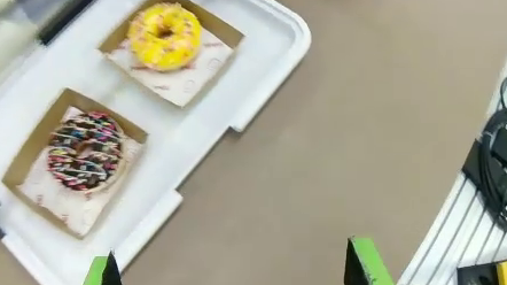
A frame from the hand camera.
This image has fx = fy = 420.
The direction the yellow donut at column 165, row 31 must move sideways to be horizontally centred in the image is right.
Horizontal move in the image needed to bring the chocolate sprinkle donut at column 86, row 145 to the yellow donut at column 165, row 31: right.
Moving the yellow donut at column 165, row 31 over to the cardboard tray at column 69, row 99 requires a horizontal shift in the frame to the left.
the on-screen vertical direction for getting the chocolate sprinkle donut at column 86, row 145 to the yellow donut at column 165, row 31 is up
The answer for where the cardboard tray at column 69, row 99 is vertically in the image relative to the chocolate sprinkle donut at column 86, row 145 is up.
